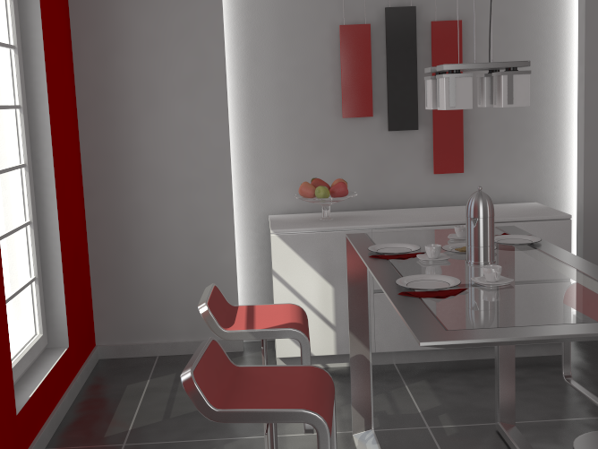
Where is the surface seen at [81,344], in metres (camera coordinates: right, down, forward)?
(-1.32, 0.73, 4.81)

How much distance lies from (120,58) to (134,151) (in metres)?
0.58

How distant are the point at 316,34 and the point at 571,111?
1.80m

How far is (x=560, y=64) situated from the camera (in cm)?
532

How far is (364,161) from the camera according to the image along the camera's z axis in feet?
17.5

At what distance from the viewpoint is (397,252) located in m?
3.24

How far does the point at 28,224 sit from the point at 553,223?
9.92 feet

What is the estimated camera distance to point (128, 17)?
4914mm

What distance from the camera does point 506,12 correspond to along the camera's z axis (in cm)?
525

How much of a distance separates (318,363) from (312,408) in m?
2.56

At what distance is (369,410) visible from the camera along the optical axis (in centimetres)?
383

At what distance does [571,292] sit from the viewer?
2499 mm

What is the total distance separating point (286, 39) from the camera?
5.20 m

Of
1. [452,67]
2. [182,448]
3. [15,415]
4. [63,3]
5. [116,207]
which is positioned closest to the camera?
[452,67]

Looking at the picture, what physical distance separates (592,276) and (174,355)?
3200 mm

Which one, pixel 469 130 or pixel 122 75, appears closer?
pixel 122 75

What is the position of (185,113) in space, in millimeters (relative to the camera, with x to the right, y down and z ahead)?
(-720, -706, 5025)

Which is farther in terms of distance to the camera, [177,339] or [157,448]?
[177,339]

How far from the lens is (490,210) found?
2927mm

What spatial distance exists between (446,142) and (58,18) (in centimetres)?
257

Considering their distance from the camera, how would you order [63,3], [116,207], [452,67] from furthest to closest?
[116,207] → [63,3] → [452,67]

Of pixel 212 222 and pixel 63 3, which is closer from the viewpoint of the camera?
pixel 63 3

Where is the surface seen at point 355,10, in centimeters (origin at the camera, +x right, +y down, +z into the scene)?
(37, -140, 519)
